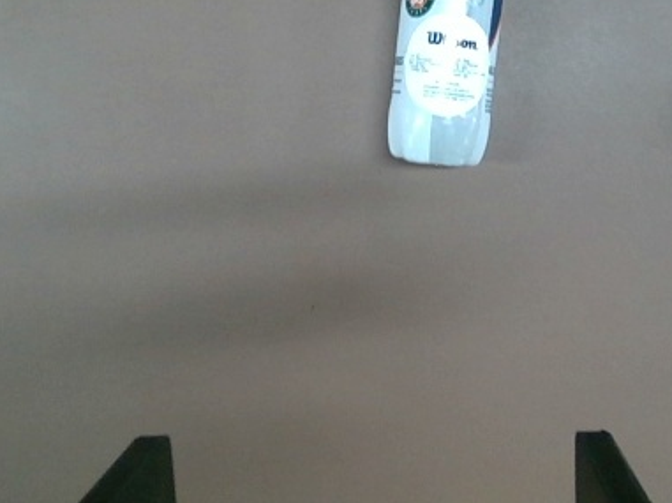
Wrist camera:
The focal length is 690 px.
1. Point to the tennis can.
(454, 7)
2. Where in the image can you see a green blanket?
Not in this picture.
